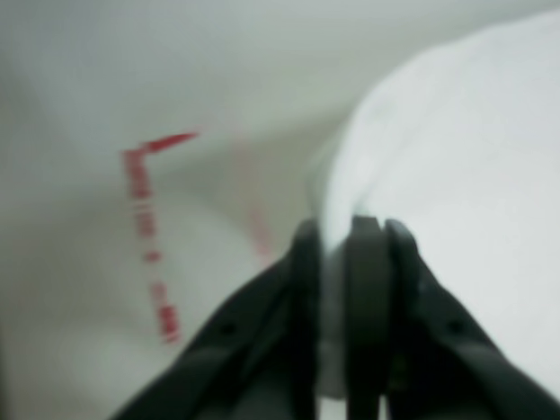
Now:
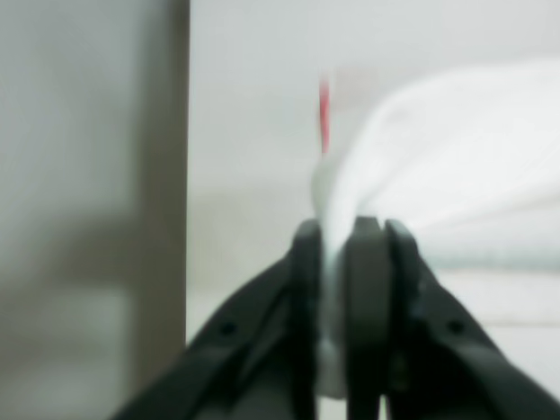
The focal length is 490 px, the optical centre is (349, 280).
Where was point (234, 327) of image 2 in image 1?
on the gripper
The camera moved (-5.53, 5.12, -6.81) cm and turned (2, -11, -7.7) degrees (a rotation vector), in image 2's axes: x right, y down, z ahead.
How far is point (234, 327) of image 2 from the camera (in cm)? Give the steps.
Match in image 1: it moves with the camera, so can't triangulate
Depth ~ 8.6 cm
